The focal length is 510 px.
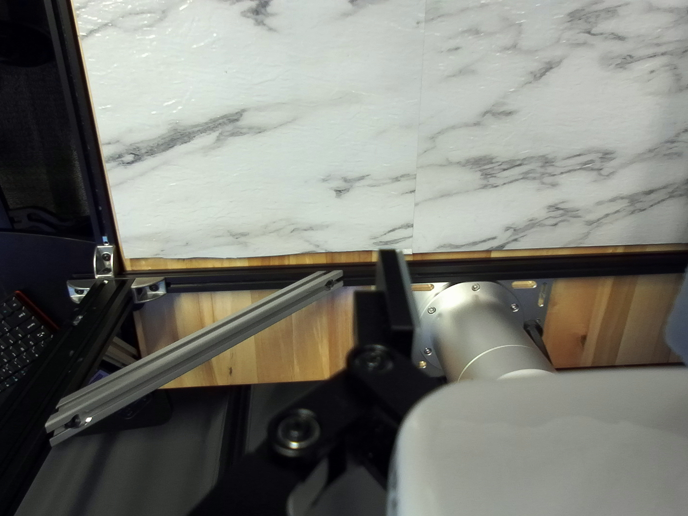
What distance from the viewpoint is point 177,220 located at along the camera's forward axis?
512 millimetres

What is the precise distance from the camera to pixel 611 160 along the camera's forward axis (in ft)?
1.738

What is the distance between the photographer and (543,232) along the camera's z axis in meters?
0.557

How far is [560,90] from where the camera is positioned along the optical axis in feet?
1.621

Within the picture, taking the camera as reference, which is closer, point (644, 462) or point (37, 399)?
point (644, 462)

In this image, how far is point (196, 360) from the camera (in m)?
0.412

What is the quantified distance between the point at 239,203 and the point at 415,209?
0.183 metres

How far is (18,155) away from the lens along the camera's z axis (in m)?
1.306

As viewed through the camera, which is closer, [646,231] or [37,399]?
[37,399]

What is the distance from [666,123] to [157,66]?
501 mm

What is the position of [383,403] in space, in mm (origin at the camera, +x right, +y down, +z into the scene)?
(7, 27, 92)

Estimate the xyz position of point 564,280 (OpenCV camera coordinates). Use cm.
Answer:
(25.0, 2.5, 58.0)

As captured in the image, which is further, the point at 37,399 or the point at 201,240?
the point at 201,240

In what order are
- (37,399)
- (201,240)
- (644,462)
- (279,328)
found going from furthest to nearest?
(279,328) → (201,240) → (37,399) → (644,462)

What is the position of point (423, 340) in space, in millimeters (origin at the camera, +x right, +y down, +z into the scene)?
(93, 96, 590)

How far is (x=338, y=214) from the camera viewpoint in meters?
0.524

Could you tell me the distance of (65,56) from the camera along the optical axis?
0.443 m

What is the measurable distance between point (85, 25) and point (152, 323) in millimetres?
305

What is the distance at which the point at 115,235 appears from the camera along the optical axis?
1.693 ft

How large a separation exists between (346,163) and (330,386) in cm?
41.7

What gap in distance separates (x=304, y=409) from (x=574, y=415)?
0.048m

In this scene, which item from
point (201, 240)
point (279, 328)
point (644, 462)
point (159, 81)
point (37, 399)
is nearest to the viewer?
point (644, 462)

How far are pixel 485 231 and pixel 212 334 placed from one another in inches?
12.05
